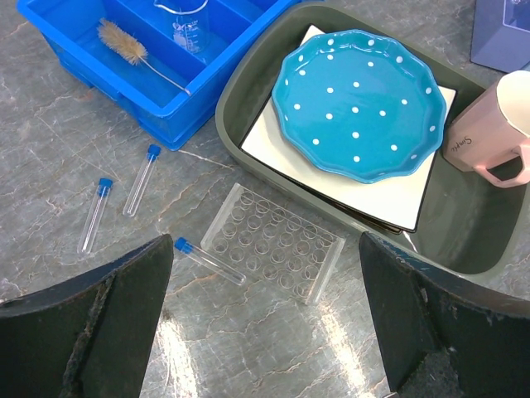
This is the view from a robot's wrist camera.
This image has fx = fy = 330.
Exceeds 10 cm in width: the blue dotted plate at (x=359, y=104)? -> yes
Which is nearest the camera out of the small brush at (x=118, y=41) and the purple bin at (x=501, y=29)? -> the small brush
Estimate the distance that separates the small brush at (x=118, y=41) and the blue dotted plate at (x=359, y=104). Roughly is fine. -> around 29 cm
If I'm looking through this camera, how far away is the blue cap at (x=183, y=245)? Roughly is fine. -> around 34 cm
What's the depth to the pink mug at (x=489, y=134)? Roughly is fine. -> around 35 cm
